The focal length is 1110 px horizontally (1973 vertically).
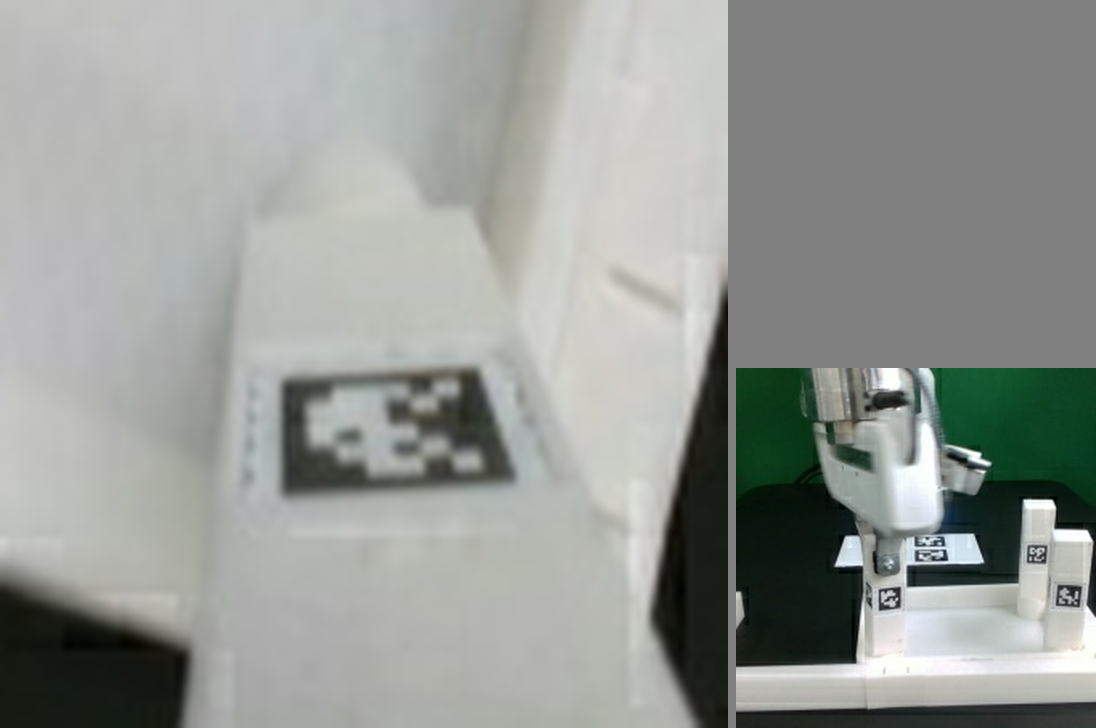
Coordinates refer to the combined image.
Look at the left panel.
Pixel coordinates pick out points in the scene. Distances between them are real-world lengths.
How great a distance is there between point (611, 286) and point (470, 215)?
0.084 ft

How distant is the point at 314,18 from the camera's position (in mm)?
178

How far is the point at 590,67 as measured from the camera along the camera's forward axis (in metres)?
0.158

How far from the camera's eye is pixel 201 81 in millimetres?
178

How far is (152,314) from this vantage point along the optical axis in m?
0.184

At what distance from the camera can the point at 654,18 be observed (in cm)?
15.6

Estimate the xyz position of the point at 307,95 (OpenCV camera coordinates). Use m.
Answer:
(-0.009, -0.024, 0.180)

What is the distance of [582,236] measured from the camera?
16.1 centimetres

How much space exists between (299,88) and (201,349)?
30mm

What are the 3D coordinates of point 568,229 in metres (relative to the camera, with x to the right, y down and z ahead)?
(0.030, -0.011, 0.161)

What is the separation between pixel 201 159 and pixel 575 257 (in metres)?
0.061

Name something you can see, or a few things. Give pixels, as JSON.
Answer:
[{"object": "leg", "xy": [406, 639]}]

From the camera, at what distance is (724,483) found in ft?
0.654

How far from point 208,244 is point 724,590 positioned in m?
0.099

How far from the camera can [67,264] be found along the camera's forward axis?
0.181m
